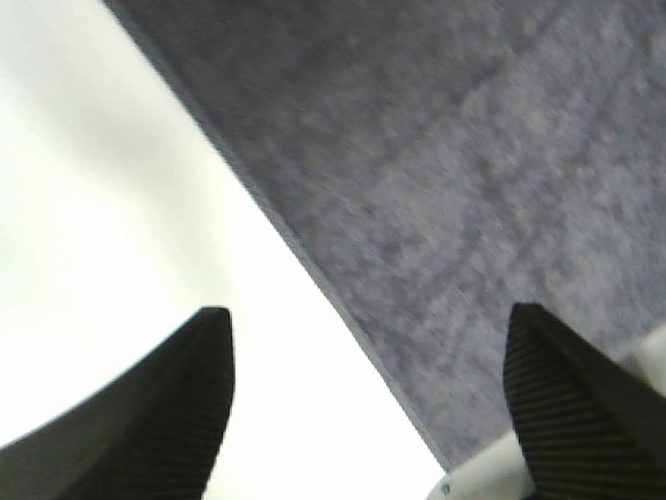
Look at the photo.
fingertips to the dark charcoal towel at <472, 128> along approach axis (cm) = 16
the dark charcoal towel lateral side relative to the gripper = right
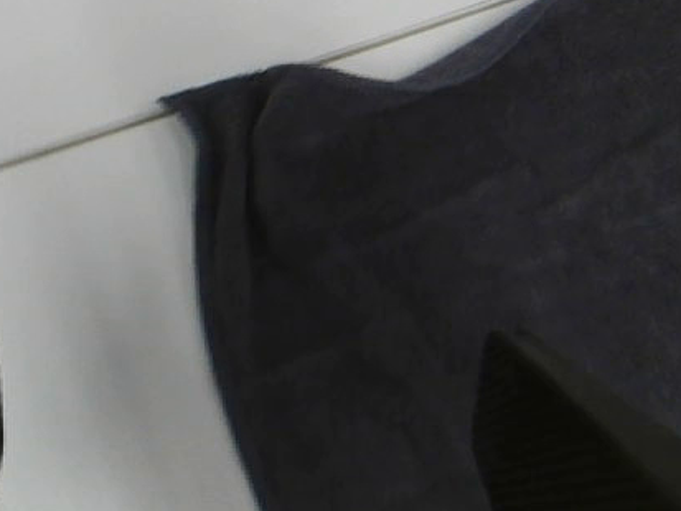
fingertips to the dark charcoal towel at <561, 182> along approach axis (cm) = 18
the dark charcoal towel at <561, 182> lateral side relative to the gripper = right
